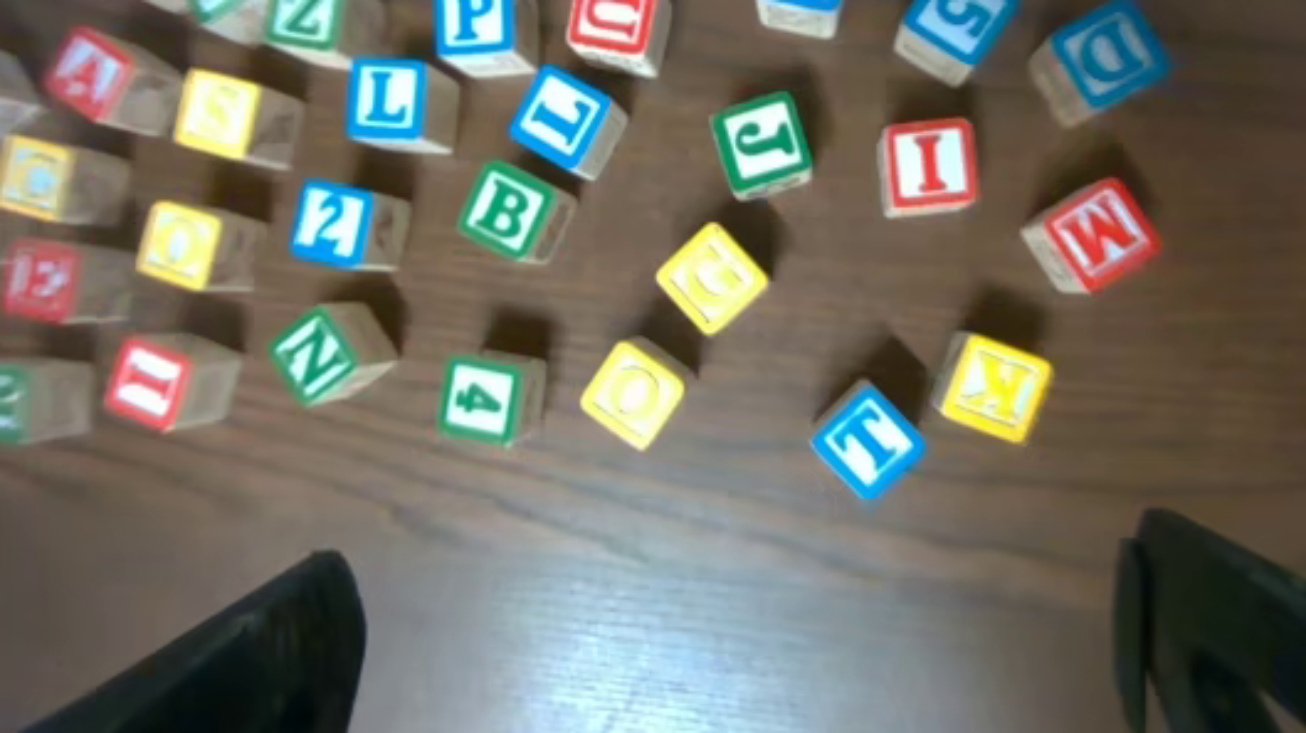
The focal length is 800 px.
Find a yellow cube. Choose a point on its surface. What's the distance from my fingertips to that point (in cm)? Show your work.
Where the fingertips would meet: pixel (718, 601), depth ≈ 9.5 cm
Yellow cube: pixel (633, 396), depth ≈ 29.3 cm
Ahead = object depth − fingertip depth = 29.3 − 9.5 = 19.8 cm
Right of the fingertips ≈ -3.2 cm
Down from the fingertips ≈ -0.2 cm
Total distance = √(ahead² + right² + down²) = √(19.8² + (-3.2)² + (-0.2)²) = 20.1 cm
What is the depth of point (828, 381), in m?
0.314
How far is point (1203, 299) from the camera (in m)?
0.298
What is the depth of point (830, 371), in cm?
31.4
